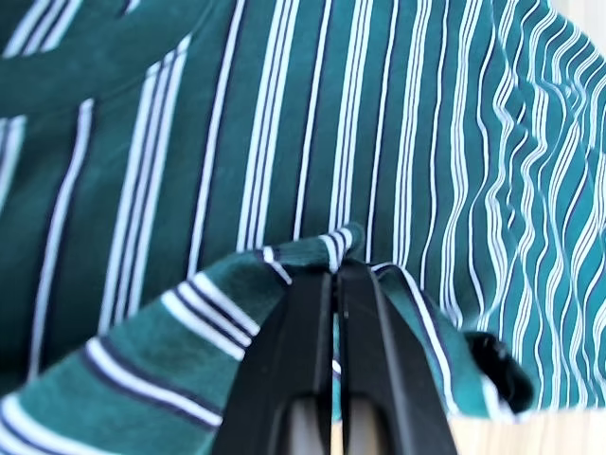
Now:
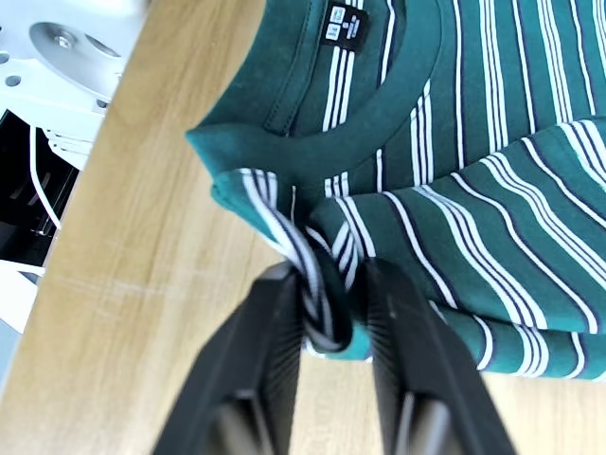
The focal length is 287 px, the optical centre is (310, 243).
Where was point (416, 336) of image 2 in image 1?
on the gripper
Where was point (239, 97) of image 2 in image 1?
out of view
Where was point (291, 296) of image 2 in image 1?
on the gripper
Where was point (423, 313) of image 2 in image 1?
on the gripper
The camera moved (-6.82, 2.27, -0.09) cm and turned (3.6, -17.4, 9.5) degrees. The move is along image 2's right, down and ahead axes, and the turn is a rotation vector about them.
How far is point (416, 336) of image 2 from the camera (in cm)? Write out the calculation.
In image 1: it moves with the camera, so can't triangulate
Estimated depth ~ 6.2 cm
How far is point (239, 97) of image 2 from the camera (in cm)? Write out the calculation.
In image 1: out of view, so can't triangulate
Estimated depth ~ 11.5 cm
